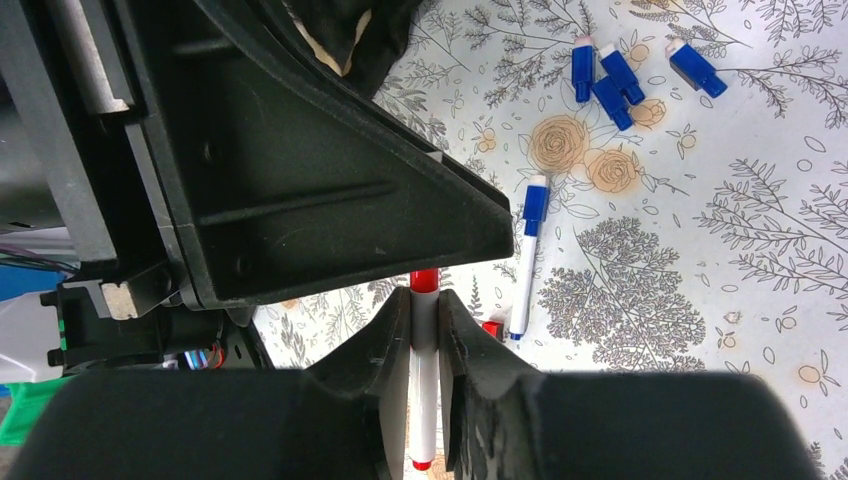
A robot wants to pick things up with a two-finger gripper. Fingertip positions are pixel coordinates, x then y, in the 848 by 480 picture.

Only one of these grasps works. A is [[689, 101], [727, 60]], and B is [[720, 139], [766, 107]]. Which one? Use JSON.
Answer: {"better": "A", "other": "misses"}

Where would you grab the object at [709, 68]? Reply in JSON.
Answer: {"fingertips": [[671, 98], [726, 53]]}

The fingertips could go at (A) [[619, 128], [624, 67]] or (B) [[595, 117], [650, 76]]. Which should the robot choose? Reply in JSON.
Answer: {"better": "B", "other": "too_narrow"}

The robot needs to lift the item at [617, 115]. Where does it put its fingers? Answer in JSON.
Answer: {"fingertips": [[593, 123], [646, 60]]}

